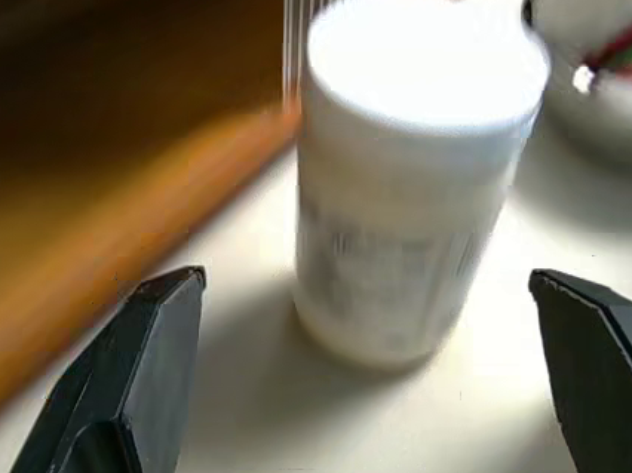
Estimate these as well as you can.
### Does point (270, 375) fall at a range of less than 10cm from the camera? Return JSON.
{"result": false}

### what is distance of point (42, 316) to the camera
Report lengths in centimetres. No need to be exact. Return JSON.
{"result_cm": 17}

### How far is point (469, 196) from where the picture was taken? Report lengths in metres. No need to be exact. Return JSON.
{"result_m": 0.14}

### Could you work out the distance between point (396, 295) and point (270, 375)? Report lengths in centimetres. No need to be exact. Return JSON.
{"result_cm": 5}

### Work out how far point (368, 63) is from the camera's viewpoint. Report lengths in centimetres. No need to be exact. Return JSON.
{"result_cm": 13}

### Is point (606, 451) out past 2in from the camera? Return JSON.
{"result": true}

